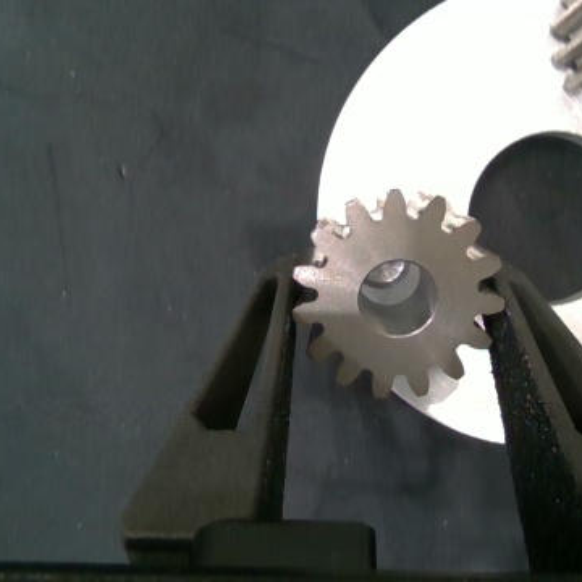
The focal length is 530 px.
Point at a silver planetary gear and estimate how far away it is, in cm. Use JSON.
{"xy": [374, 269], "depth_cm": 10.2}
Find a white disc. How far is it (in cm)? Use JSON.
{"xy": [458, 94], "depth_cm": 15.1}
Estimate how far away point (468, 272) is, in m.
0.10
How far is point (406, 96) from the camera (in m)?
0.15
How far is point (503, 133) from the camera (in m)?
0.15
